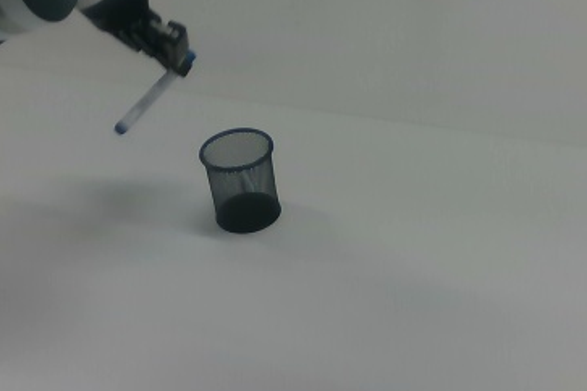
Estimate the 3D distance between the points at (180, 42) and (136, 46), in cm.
6.5
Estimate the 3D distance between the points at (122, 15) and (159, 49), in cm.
8.3
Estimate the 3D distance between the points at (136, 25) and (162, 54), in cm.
5.8
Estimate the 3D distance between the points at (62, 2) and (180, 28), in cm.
19.6
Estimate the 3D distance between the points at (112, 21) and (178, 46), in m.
0.082
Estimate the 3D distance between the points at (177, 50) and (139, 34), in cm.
4.6
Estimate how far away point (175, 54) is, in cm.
112.4
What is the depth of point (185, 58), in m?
1.177
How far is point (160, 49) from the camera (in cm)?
114.3
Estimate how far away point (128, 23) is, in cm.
108.2
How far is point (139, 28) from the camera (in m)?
1.108
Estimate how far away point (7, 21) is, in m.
0.923
